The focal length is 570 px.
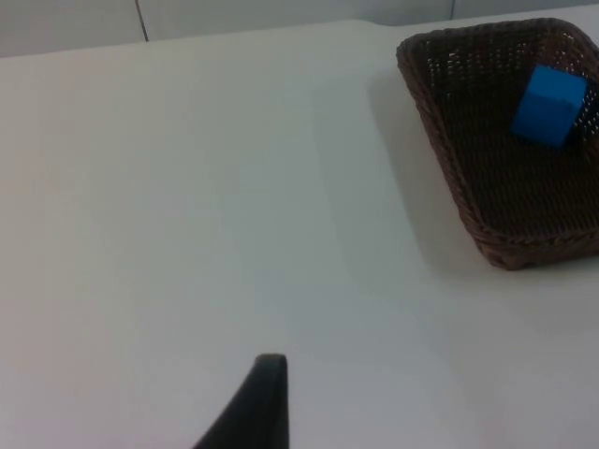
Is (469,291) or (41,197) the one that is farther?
(41,197)

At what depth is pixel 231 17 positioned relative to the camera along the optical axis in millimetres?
721

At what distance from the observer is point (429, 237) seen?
0.509 metres

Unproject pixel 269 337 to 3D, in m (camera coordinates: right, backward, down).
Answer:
(-0.027, -0.450, 0.080)

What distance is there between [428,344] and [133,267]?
25.5cm

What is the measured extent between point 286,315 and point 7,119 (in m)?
0.405

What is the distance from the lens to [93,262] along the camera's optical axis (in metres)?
0.502

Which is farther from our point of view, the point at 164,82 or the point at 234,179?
the point at 164,82

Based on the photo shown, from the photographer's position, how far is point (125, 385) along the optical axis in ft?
1.400

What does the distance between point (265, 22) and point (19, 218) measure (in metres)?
0.386

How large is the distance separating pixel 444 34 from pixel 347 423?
40.6 cm

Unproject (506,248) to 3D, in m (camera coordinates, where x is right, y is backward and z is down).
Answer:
(0.149, -0.421, 0.010)

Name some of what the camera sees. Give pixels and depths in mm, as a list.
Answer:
- large blue block (550, 106): 526 mm

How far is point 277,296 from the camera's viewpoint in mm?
474

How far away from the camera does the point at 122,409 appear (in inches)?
16.35

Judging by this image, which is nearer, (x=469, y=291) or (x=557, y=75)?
(x=469, y=291)

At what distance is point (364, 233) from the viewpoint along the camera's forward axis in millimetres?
515

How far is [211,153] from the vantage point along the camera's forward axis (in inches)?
23.19
